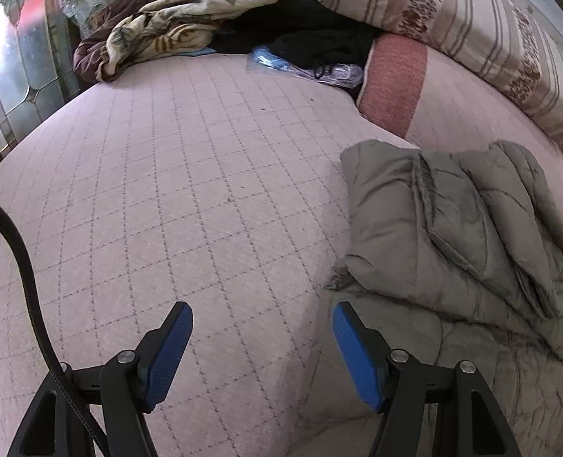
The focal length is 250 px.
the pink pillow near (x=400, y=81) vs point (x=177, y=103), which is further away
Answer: pink pillow near (x=400, y=81)
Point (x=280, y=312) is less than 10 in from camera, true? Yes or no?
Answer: Yes
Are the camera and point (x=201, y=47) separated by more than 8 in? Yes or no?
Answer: Yes
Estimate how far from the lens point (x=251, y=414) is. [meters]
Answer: 0.13
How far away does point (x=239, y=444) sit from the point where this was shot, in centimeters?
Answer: 11
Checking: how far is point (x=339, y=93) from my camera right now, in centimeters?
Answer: 45
